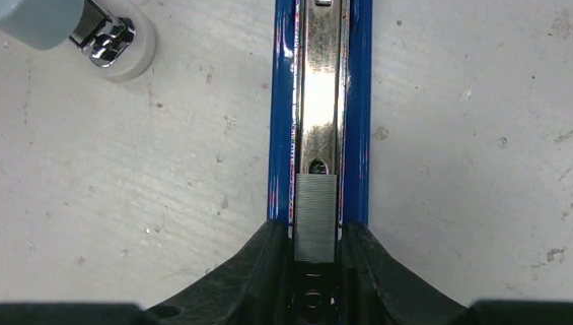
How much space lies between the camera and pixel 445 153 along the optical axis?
0.154m

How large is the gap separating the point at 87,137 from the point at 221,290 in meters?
0.108

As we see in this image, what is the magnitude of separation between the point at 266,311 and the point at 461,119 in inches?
3.85

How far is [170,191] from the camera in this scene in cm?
16.6

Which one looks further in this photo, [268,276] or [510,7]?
[510,7]

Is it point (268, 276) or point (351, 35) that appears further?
point (351, 35)

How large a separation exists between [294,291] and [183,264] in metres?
0.051

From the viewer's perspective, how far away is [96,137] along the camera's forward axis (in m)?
0.168

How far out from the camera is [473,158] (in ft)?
0.501

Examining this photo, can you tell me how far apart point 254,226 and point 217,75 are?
56 millimetres

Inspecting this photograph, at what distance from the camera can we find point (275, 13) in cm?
15.7

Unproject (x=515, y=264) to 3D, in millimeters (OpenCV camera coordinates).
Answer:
(84, 37, 153)

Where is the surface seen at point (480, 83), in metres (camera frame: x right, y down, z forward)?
(0.068, -0.028, 0.151)

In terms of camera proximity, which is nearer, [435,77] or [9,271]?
[435,77]

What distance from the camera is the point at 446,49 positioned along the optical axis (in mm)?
151

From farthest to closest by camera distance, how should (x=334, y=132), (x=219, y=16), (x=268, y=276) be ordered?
(x=219, y=16) → (x=334, y=132) → (x=268, y=276)

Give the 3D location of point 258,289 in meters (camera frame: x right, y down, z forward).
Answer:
(-0.006, 0.026, 0.090)

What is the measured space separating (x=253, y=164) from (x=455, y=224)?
0.077 meters

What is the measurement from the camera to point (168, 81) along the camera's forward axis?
164 millimetres

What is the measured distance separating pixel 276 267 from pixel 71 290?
9.9cm

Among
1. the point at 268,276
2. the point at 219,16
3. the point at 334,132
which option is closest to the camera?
the point at 268,276

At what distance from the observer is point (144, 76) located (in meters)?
0.165

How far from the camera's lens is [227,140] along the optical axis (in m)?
0.163
